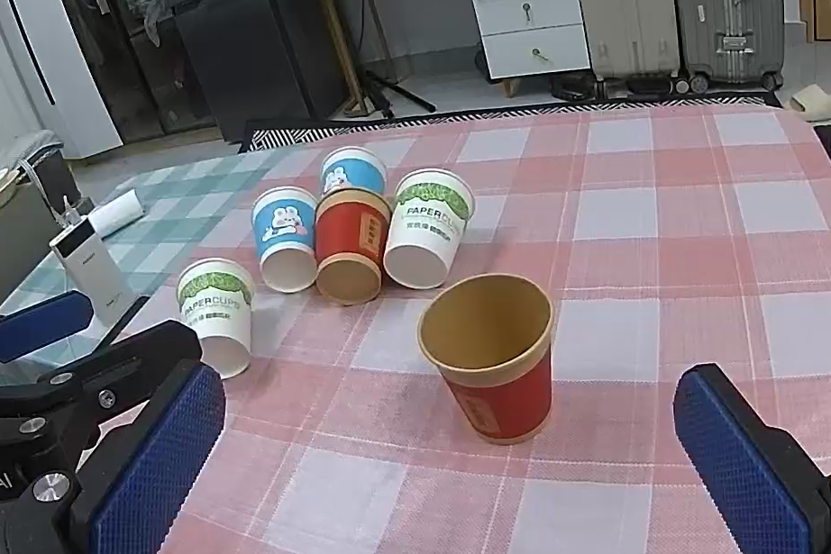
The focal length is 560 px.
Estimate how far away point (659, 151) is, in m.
0.551
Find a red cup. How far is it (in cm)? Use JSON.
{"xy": [486, 332], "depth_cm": 32.9}
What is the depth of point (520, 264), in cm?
45.6
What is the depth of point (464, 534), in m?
0.268
